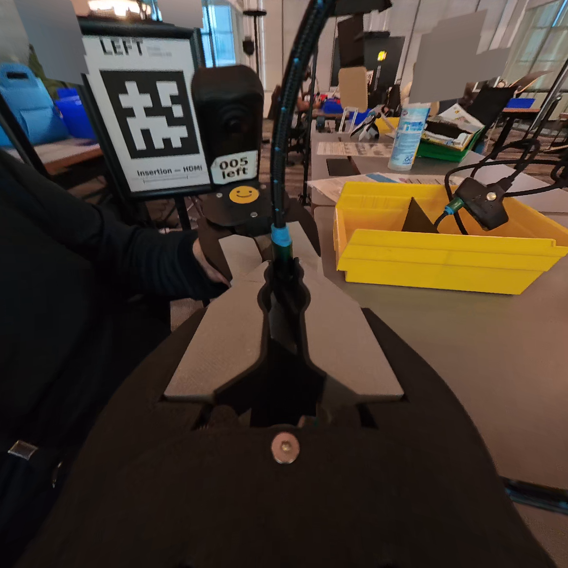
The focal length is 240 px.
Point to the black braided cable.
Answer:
[281,132]

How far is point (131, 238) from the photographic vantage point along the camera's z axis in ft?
1.24

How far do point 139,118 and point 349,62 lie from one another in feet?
5.38

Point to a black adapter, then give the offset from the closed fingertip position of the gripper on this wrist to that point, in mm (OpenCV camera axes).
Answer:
(481,206), offset (334, -118, 250)

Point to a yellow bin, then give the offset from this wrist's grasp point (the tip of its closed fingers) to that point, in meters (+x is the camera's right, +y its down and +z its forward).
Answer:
[430,261], offset (0.211, -0.019, 0.190)

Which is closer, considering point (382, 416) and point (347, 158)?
point (382, 416)

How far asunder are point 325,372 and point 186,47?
660mm

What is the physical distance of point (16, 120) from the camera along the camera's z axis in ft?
2.70

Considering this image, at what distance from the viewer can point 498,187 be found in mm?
404

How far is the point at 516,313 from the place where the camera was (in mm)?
345

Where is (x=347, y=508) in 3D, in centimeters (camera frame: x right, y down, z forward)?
(1.1, 3.9, 4.2)

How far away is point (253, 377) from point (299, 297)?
5.1cm

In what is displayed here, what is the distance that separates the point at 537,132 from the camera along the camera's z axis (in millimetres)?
1413

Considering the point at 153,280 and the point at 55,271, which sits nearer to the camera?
the point at 55,271

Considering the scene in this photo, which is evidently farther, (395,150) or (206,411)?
(395,150)

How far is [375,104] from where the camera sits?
14.335 ft

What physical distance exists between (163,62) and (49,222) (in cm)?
40.3

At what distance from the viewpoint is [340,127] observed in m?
1.77

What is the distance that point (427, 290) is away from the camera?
0.38 metres

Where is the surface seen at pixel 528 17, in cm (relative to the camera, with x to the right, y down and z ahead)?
(492.6, -536.2, 480.1)
